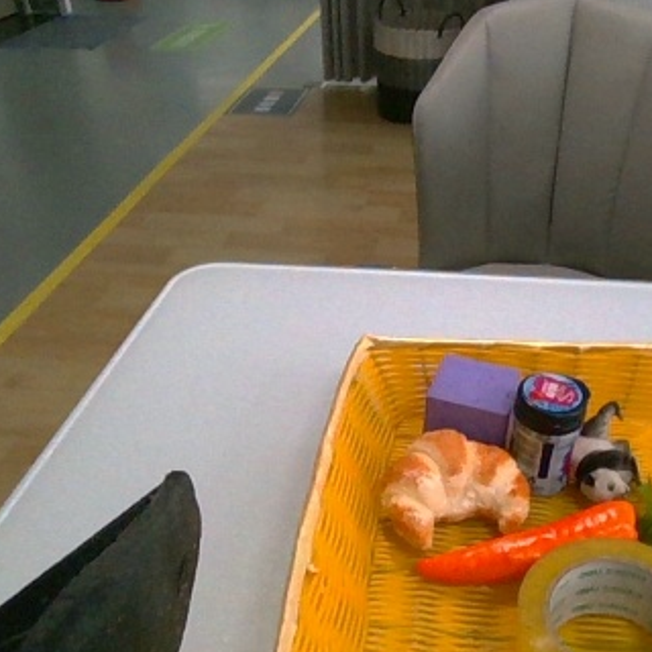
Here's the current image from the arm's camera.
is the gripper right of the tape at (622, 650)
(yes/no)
no
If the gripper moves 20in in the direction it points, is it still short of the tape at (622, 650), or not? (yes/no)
no
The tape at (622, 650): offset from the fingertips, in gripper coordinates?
right: 3.8in, down: 12.7in, forward: 9.4in
